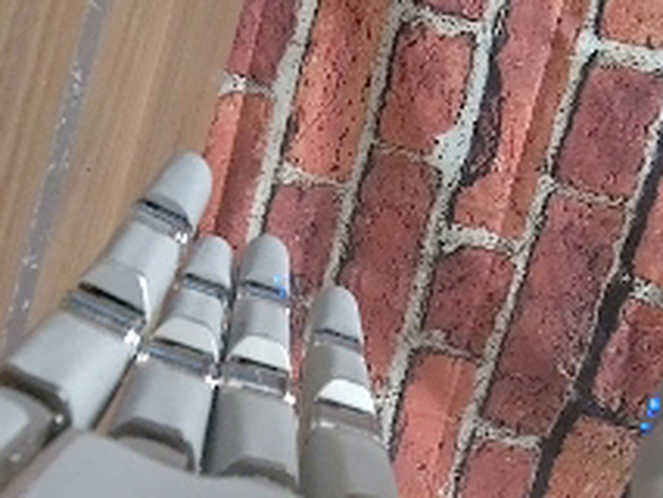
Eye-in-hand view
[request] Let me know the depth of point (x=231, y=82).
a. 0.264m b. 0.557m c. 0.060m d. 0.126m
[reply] b
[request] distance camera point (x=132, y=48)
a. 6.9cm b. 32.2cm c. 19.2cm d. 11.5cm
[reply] b
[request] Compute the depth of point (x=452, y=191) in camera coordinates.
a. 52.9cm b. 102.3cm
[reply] a
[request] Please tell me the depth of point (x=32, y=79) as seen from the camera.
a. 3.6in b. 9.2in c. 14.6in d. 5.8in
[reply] b
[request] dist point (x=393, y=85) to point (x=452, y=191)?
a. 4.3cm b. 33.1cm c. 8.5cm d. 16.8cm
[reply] c
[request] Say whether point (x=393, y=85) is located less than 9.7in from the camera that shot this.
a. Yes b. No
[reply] b
